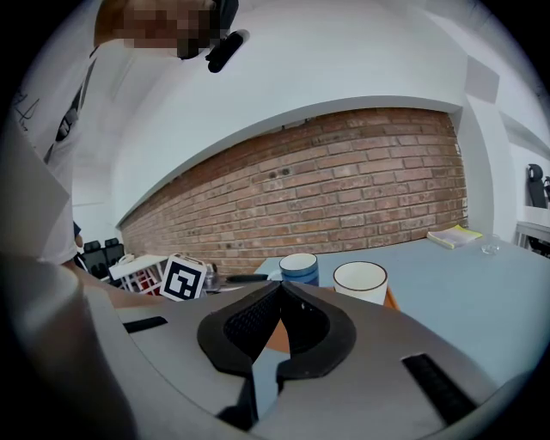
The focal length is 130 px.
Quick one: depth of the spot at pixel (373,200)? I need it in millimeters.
Roughly 520mm.

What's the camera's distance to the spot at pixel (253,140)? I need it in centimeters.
Maybe 64.5cm.

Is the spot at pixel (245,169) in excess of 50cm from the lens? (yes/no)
yes

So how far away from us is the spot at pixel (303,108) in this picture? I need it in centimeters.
The spot at pixel (303,108) sits about 43.8cm away.

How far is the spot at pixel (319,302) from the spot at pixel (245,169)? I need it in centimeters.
Around 73.0cm, point to point.

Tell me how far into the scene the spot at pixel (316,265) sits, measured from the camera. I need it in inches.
Somewhere near 9.0in.

